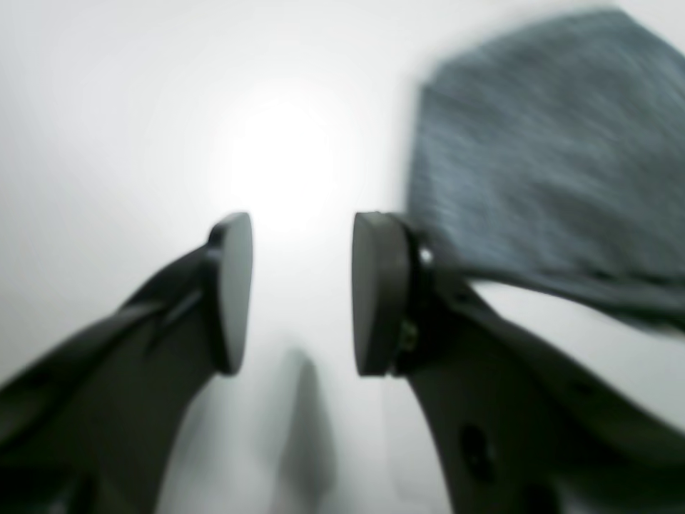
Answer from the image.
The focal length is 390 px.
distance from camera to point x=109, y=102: 17.4 centimeters.
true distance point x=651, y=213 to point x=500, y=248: 9.1 centimeters.
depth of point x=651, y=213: 22.5 centimeters.
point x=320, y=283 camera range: 17.8 centimeters.
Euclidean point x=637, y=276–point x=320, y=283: 16.8 centimeters.
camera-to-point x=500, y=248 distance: 20.7 centimeters.
